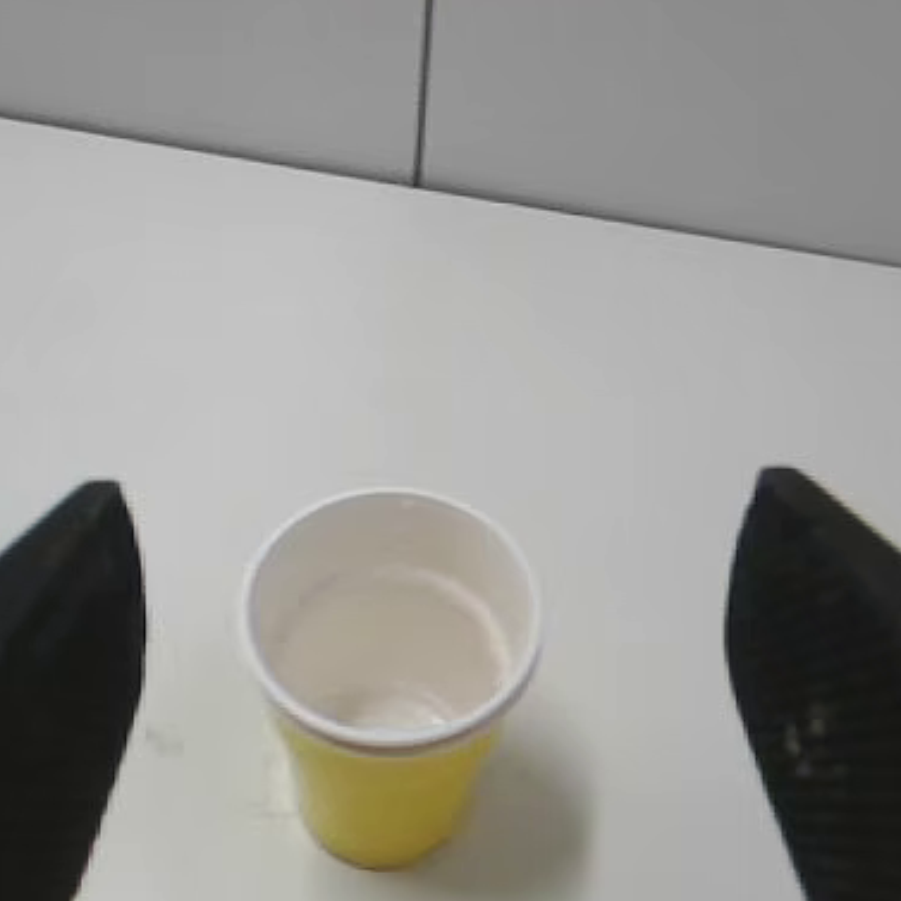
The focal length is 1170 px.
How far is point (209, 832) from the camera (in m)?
0.313
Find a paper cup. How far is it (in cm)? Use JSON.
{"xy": [390, 608], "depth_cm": 32.0}
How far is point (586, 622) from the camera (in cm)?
37.1
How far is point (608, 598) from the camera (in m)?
0.378
